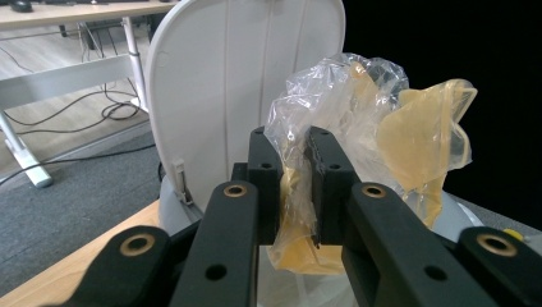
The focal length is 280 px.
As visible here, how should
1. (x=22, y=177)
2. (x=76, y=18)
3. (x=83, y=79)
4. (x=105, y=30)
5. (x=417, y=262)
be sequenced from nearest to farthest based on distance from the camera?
(x=417, y=262) < (x=76, y=18) < (x=22, y=177) < (x=83, y=79) < (x=105, y=30)

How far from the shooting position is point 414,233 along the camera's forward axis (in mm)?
61

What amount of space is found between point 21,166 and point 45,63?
151.8 centimetres

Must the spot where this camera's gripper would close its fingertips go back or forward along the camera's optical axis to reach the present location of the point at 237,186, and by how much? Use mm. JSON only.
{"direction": "back", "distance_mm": 31}

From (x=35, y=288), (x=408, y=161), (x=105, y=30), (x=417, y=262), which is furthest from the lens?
(x=105, y=30)

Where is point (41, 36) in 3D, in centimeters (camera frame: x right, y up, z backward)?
(-247.4, 126.4, -296.9)

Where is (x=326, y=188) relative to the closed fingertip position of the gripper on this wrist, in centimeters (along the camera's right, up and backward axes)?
(0.7, -0.9, 2.8)

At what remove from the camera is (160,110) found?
146mm

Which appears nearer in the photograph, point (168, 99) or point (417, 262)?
point (417, 262)

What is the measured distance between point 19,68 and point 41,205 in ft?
5.84

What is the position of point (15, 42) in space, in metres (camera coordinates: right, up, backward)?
(-2.531, 1.100, -2.740)

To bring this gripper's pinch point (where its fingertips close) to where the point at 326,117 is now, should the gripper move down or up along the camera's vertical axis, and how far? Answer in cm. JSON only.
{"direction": "up", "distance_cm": 2.0}

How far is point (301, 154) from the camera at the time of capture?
0.11 m

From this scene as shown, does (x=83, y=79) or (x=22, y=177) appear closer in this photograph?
(x=22, y=177)

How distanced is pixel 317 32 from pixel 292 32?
28 mm

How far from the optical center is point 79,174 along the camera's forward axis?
139.8 centimetres

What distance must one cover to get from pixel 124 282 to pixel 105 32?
111.94 inches

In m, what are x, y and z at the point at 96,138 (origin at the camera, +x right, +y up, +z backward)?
(-1.040, 0.089, -1.644)

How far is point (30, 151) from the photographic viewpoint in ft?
4.84

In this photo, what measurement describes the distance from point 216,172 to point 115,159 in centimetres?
154.2

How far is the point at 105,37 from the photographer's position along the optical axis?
7.368 feet

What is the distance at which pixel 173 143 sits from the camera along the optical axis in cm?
16.3

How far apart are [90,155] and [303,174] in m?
1.75

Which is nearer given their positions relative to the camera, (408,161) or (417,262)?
(417,262)

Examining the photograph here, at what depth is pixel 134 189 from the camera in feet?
4.44

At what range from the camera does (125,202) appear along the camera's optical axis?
1286 mm

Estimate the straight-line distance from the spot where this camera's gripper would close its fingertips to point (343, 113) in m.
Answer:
0.04
